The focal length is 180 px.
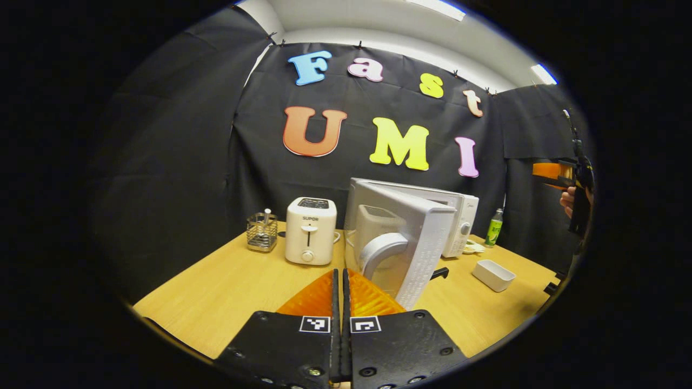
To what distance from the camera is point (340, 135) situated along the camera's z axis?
803mm

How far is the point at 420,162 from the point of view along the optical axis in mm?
856

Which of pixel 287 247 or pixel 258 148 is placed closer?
pixel 287 247

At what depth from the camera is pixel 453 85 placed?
32.45 inches

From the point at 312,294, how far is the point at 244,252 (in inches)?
15.73

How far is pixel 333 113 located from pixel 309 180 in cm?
40.8

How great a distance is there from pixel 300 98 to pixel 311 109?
10.1 centimetres

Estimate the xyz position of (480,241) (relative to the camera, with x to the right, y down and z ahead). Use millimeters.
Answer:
(692, 258, 653)

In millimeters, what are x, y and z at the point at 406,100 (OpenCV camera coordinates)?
(368, -652, 825)

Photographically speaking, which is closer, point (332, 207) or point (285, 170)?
point (332, 207)

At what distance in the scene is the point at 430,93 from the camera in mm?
828

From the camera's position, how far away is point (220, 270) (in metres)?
0.279

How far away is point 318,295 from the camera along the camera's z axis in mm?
98

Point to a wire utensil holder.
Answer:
(263,232)

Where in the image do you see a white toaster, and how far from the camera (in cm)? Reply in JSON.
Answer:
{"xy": [310, 230], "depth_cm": 37.4}

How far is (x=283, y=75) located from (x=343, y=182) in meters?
0.793

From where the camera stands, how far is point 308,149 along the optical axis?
78.2 centimetres

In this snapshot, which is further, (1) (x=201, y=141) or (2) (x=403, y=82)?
(2) (x=403, y=82)

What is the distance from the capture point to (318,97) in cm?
77.0
